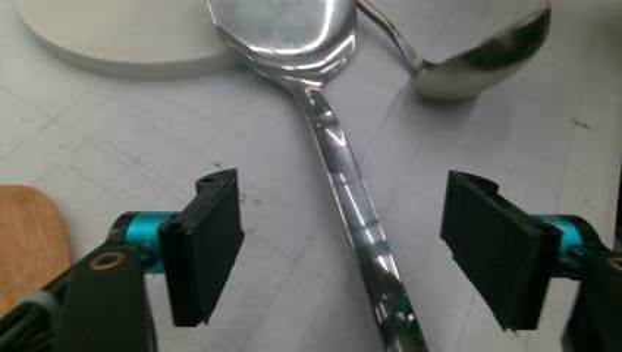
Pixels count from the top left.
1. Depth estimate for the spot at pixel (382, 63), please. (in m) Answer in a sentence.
Measured from the camera, the spot at pixel (382, 63) is 0.202 meters away.
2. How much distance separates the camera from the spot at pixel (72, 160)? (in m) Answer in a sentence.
The distance from the camera to the spot at pixel (72, 160) is 0.158 meters.
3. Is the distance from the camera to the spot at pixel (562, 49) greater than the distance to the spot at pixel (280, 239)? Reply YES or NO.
YES.
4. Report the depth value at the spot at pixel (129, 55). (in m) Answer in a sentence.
The spot at pixel (129, 55) has a depth from the camera of 0.180 meters.
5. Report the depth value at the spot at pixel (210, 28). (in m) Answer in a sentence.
From the viewpoint of this photo, the spot at pixel (210, 28) is 0.195 meters away.
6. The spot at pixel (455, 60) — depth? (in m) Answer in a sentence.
The distance between the lens and the spot at pixel (455, 60) is 0.152 meters.
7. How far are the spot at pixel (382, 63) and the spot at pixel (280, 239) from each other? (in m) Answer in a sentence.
The real-world distance between the spot at pixel (382, 63) and the spot at pixel (280, 239) is approximately 0.130 meters.
